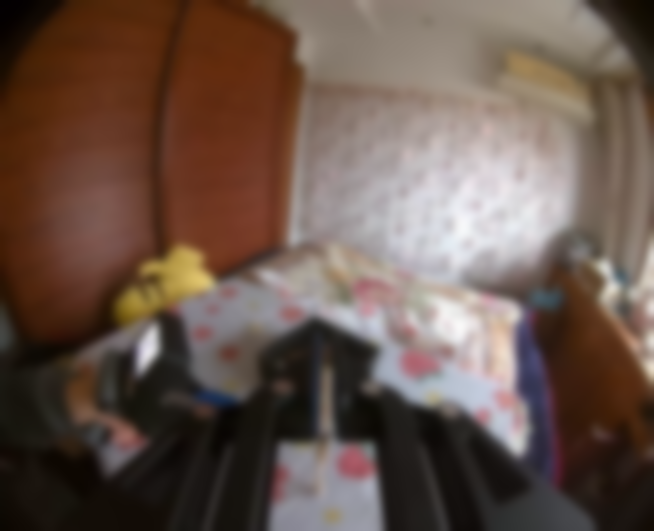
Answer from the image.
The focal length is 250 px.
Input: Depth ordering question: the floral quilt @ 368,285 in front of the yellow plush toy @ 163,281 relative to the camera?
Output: no
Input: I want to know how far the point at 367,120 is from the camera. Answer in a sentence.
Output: The point at 367,120 sits 1.83 m from the camera.
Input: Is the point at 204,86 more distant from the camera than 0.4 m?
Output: yes
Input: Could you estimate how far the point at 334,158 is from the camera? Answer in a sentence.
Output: The distance from the camera to the point at 334,158 comes out to 2.09 m.
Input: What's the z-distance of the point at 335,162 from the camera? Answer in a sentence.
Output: In camera coordinates, the point at 335,162 has a depth of 2.11 m.
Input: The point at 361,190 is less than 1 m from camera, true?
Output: no
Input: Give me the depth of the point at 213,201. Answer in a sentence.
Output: The point at 213,201 lies at roughly 1.02 m from the camera.
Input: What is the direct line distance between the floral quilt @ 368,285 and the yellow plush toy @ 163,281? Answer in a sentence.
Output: From the floral quilt @ 368,285 to the yellow plush toy @ 163,281 it is 0.92 m.
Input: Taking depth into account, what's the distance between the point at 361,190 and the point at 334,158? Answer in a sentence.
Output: The point at 361,190 and the point at 334,158 are 0.38 m apart.
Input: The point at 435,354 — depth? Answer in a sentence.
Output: The point at 435,354 is at a depth of 0.66 m.
